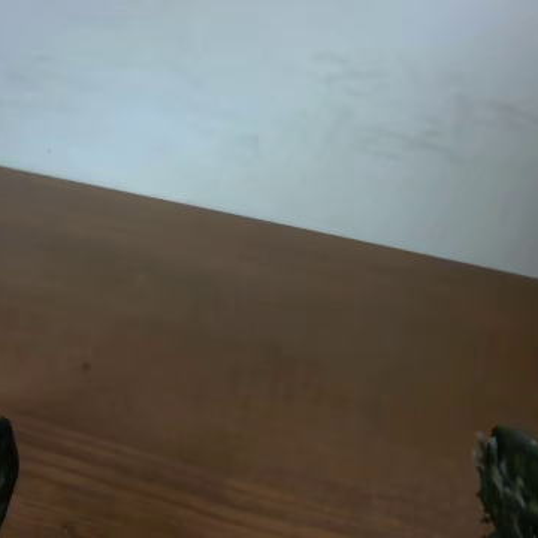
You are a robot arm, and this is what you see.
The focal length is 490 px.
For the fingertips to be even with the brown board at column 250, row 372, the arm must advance 9 inches.
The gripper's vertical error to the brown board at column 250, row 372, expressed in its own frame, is 6 inches down.
